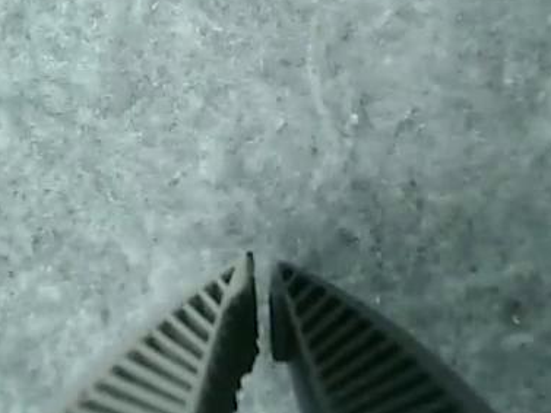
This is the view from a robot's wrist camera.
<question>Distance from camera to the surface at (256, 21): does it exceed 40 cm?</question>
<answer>No.</answer>
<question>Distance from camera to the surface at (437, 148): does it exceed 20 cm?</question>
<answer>No.</answer>
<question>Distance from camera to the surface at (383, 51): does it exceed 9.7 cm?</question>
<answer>Yes.</answer>
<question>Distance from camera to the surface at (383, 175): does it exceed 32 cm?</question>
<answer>No.</answer>
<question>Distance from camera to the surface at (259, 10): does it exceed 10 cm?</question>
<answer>Yes.</answer>
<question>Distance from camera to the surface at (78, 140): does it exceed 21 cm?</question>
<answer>No.</answer>
